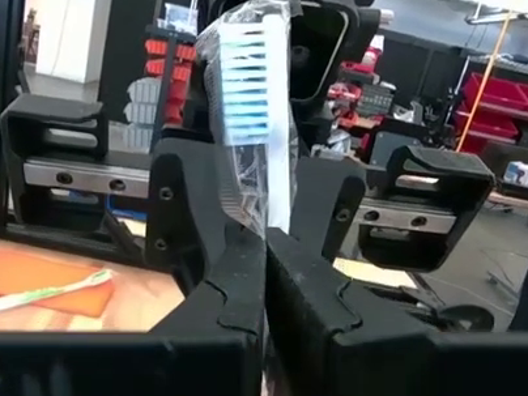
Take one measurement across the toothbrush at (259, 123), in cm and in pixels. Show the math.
True span: about 1.7 cm
Edge pixels: (224, 124), (289, 123)
Apparent span = sqrt((289 - 224)^2 + (124 - 123)^2) = 65 px
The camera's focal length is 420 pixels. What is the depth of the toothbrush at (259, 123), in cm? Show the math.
Depth = focal length * true span / apparent span = 420 * 1.7 / 65 = 11.0 cm
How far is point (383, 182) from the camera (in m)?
0.174
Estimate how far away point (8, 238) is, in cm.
64.5
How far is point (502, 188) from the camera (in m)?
2.355
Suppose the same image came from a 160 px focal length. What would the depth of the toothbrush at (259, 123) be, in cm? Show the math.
Depth = focal length * true span / apparent span = 160 * 1.7 / 65 = 4.2 cm
